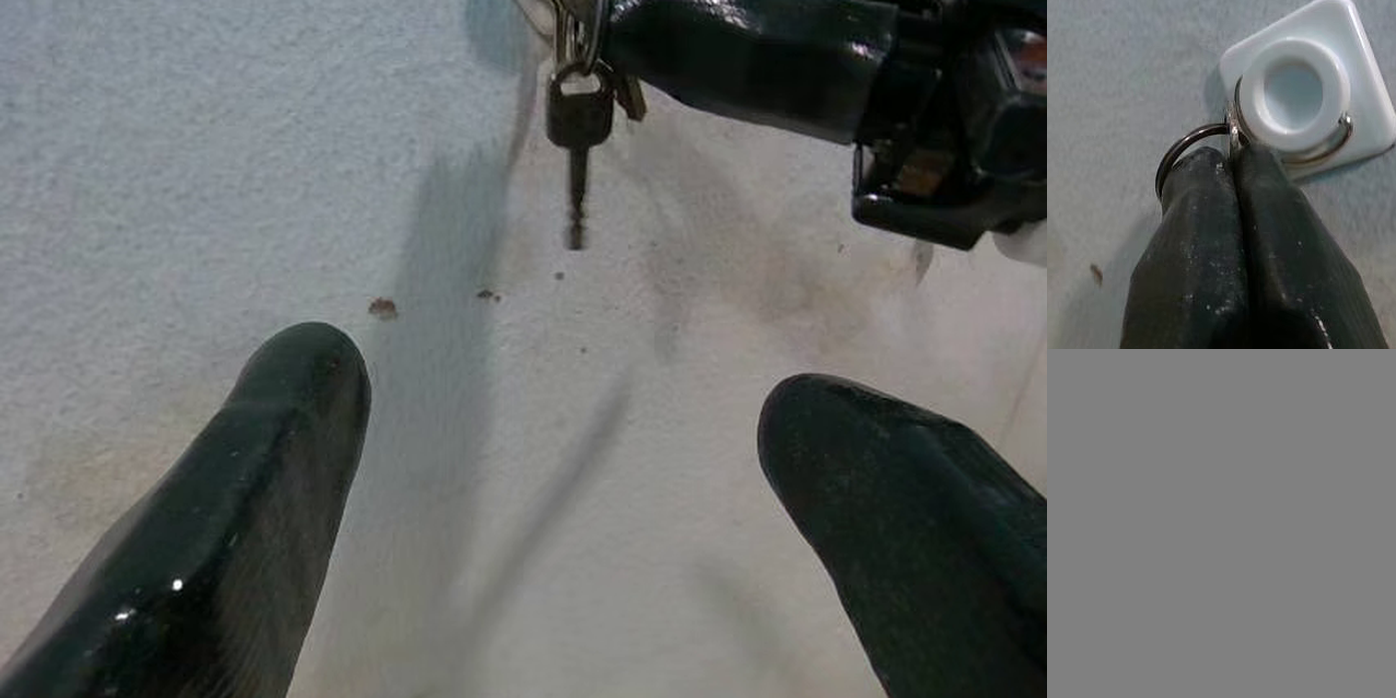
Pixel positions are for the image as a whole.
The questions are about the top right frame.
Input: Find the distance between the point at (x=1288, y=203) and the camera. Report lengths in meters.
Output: approx. 0.075 meters
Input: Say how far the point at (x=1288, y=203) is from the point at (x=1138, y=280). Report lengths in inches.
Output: approx. 1.1 inches
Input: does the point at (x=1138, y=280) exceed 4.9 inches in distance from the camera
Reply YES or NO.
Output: NO
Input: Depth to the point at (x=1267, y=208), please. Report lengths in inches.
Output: approx. 2.9 inches
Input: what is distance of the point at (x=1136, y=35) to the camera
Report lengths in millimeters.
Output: approx. 156 millimeters
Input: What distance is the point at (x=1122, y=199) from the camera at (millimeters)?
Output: approx. 172 millimeters
